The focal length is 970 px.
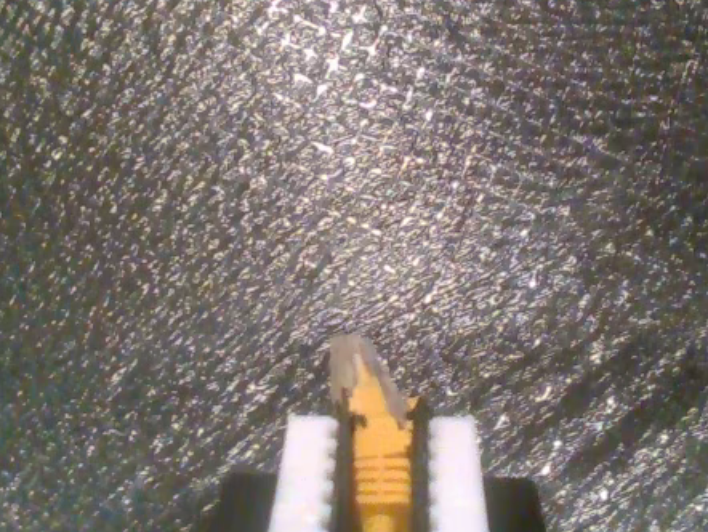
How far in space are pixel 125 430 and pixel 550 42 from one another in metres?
0.182

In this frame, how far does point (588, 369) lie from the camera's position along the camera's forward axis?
0.295 meters

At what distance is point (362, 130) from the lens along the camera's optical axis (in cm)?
31.5

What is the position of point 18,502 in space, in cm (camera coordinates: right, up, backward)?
(-10.1, -7.1, -30.3)

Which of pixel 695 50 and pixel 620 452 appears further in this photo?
pixel 695 50

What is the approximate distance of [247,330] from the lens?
30.6 centimetres

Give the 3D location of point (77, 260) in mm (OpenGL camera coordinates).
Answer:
(-88, 2, -314)

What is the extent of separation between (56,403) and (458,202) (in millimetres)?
139

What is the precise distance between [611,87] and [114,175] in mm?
163

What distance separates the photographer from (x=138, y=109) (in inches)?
12.66

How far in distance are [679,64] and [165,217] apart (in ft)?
0.567

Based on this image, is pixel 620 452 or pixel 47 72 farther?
pixel 47 72

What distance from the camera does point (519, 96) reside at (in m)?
0.313

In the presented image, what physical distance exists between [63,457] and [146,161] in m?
0.095

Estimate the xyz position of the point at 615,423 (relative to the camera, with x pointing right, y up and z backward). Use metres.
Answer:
(0.078, -0.047, -0.290)

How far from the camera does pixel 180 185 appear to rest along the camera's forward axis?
31.6 cm

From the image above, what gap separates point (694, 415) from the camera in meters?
0.288

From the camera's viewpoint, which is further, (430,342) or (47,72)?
(47,72)

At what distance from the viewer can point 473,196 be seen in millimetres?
308

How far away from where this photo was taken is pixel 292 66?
12.61 inches

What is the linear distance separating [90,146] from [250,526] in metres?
0.162
